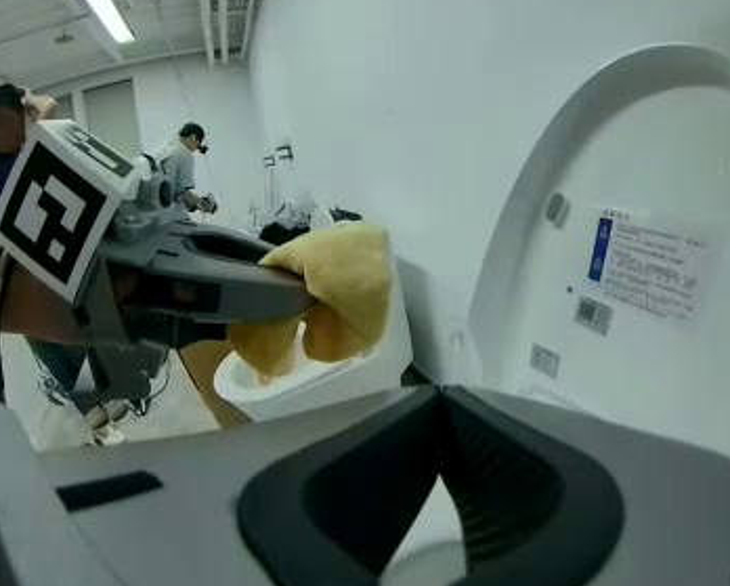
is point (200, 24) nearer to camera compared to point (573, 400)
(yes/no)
no
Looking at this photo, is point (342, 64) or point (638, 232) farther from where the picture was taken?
point (342, 64)
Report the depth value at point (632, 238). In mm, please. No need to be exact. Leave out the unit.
265
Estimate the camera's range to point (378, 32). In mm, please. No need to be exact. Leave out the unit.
697
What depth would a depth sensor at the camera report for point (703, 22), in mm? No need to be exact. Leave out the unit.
129
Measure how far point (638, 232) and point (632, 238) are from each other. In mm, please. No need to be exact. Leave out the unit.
10
